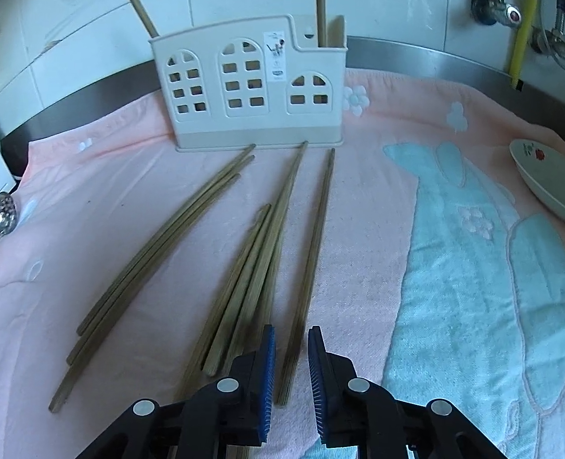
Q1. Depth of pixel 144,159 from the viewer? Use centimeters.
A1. 29.9 centimeters.

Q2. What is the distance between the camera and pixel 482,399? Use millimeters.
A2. 91 millimeters.

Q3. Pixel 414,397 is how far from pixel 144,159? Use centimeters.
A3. 34.9 centimeters.

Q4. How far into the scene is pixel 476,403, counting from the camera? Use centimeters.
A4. 9.1 centimeters.

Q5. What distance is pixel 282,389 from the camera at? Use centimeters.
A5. 11.0 centimeters.

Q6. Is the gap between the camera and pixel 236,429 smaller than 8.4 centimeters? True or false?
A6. True.

